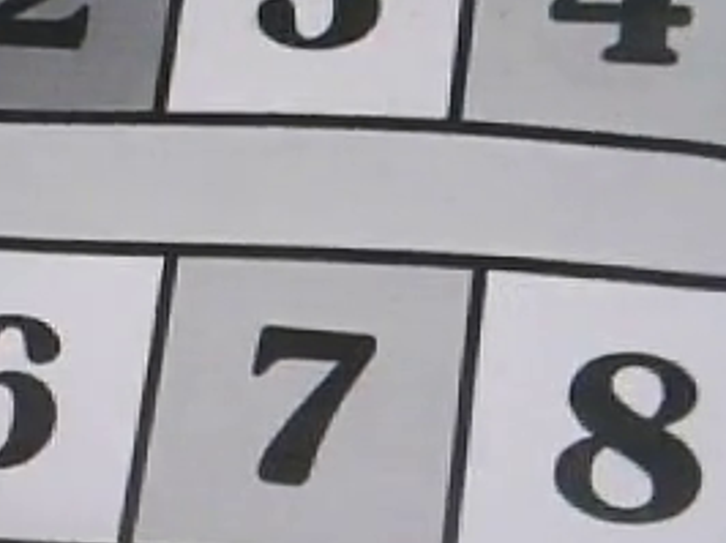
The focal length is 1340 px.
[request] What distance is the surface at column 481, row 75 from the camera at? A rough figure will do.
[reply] 0.20m
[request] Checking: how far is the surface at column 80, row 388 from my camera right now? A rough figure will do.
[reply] 0.20m
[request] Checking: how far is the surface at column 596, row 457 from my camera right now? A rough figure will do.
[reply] 0.18m
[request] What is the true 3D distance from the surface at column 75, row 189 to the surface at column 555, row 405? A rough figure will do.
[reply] 0.08m
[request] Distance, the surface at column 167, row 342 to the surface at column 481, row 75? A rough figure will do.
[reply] 0.06m
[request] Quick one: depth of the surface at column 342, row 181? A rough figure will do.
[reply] 0.20m
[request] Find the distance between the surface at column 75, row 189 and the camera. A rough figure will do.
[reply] 0.20m
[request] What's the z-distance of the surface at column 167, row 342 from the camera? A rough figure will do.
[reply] 0.20m
